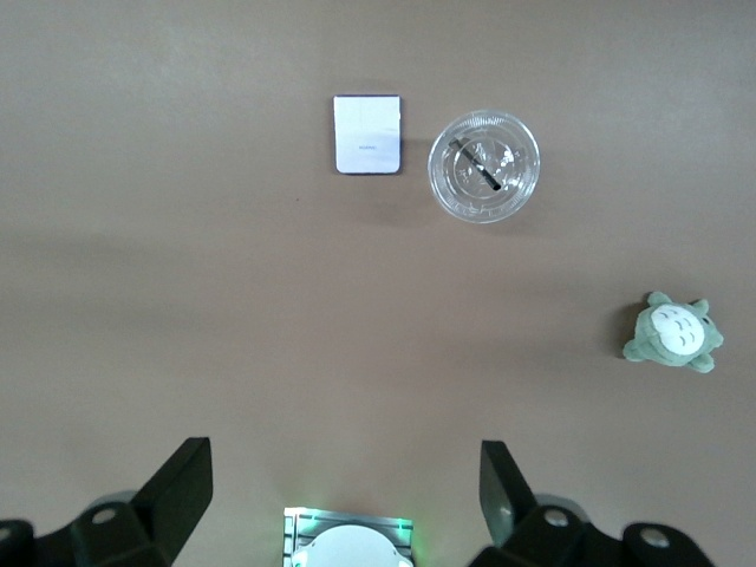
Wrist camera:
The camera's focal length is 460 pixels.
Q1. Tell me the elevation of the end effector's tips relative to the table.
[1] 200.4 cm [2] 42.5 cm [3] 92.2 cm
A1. 2

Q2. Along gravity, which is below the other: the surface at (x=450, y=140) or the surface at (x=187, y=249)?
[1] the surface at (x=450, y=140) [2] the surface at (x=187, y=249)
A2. 2

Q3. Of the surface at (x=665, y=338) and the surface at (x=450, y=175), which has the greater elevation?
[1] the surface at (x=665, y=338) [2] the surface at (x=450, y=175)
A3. 2

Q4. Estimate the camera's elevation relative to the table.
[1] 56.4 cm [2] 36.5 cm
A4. 1

